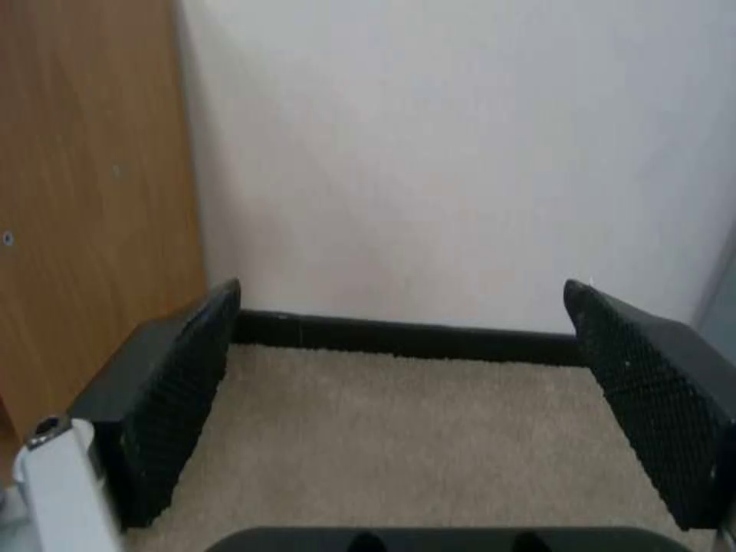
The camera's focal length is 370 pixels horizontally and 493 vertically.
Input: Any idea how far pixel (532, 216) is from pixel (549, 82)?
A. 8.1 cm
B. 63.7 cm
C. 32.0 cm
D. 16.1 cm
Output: D. 16.1 cm
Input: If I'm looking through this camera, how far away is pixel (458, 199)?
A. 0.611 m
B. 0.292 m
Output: A. 0.611 m
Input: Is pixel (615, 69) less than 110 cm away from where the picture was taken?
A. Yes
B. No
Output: A. Yes
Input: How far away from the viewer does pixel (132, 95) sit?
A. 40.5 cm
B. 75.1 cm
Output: A. 40.5 cm
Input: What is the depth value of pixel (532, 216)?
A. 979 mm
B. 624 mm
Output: B. 624 mm
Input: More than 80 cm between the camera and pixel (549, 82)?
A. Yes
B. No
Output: B. No
